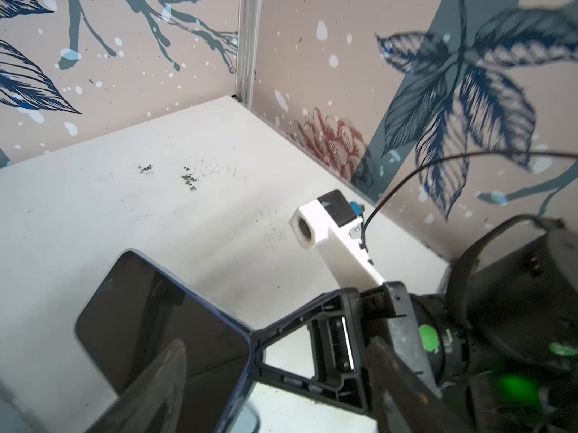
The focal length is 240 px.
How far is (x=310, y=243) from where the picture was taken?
0.206 metres

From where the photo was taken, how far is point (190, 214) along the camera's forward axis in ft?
1.477

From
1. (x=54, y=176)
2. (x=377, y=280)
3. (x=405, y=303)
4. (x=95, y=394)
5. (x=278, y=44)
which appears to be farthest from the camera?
(x=278, y=44)

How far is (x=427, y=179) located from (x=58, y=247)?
26.80 inches

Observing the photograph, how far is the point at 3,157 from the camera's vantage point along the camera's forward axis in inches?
16.55

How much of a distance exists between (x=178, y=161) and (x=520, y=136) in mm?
617

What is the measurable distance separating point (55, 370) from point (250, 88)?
73.1 centimetres

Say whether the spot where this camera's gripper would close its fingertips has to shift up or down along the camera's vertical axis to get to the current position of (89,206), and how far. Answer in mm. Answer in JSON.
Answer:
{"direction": "up", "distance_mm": 66}

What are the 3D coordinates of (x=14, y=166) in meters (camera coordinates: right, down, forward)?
(-0.508, -0.086, 0.420)

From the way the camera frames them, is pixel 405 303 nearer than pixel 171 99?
Yes

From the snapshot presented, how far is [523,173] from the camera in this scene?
423 millimetres

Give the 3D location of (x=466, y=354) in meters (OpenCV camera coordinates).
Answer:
(0.119, 0.087, 0.174)

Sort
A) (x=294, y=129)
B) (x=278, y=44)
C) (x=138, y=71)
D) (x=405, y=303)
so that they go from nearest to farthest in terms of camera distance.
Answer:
(x=405, y=303) → (x=138, y=71) → (x=278, y=44) → (x=294, y=129)

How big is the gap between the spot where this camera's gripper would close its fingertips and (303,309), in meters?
0.072

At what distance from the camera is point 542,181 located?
41.4 centimetres

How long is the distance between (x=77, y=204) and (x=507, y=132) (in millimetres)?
729

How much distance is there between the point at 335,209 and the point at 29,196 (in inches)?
20.64

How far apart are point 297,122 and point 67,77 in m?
0.509

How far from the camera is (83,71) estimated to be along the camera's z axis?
0.445 meters

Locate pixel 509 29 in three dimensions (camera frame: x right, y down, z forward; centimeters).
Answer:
(30.4, -24.3, 35.0)

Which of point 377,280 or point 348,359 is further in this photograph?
point 377,280

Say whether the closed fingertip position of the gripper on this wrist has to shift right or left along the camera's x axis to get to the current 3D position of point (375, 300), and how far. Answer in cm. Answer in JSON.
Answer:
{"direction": "right", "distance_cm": 6.2}

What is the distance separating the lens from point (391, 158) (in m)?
0.559

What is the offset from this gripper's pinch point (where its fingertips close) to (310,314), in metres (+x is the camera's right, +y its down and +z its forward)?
(0.020, 0.013, 0.072)

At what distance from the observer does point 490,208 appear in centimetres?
48.1

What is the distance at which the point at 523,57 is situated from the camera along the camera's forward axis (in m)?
0.356

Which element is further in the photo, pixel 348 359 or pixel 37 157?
pixel 37 157
